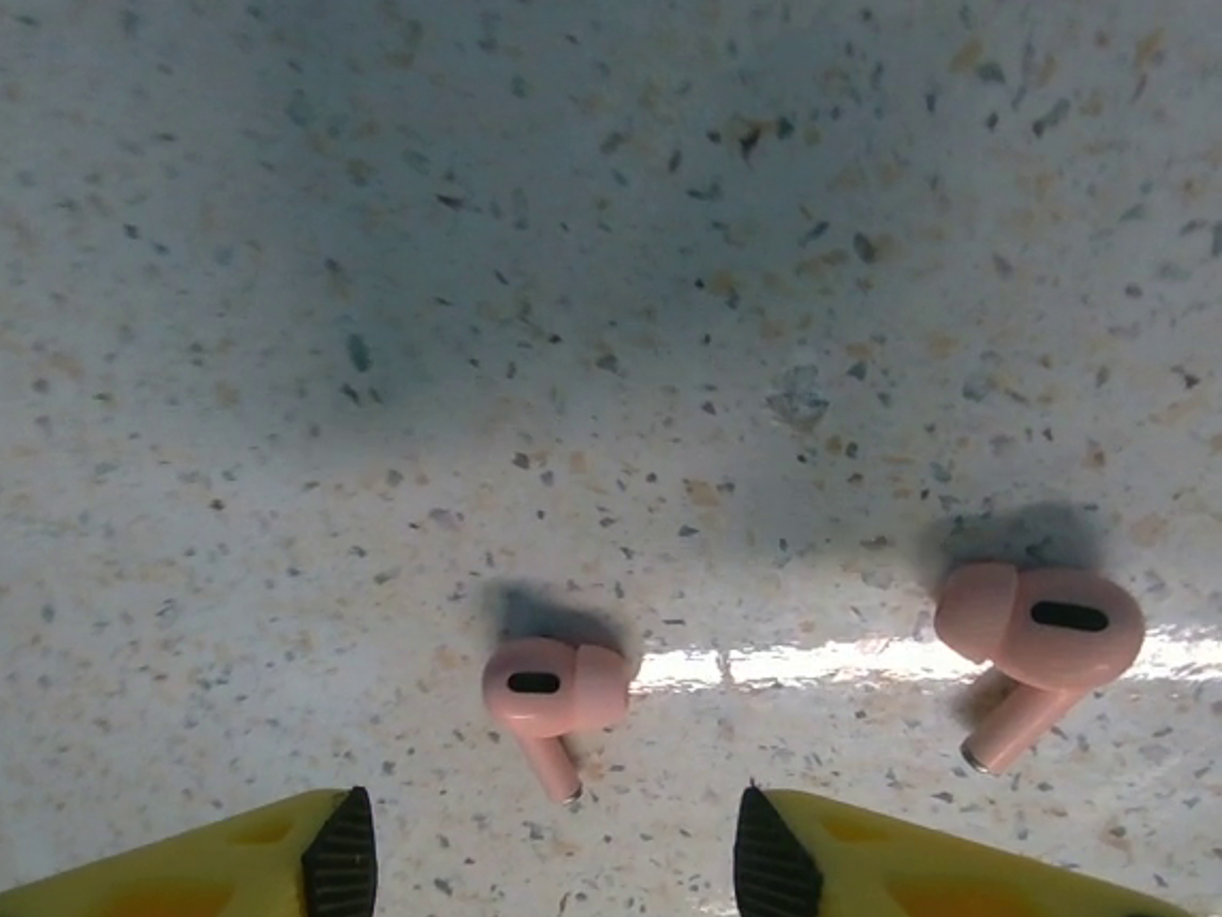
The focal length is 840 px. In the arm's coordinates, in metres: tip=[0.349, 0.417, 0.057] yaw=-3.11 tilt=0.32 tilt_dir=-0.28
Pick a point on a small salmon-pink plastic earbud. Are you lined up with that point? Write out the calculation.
Small salmon-pink plastic earbud: at (1062, 631)
Going straight down, the gripper lands at: (625, 670)
Offset right in the picture ≈ 0.054 m
Offset up in the picture ≈ 0.018 m
Picture right, in the arm's axes = (cos(yaw), sin(yaw)) = (cos(-3.11), sin(-3.11)) = (-1.000, -0.032)
Picture up, in the arm's axes = (-sin(yaw), cos(yaw)) = (0.032, -1.000)
Move = offset right × picture right + offset up × picture up = 0.054 × (-1.000, -0.032) + 0.018 × (0.032, -1.000) = (-0.053, -0.020) m
New position = tip + move = (0.349, 0.417) + (-0.053, -0.020) = (0.296, 0.397) m
Length of the move = √((-0.053)² + (-0.020)²) = 0.057 m
Lined up (within 0.02 m)? 0.057 ≥ 0.02, so no
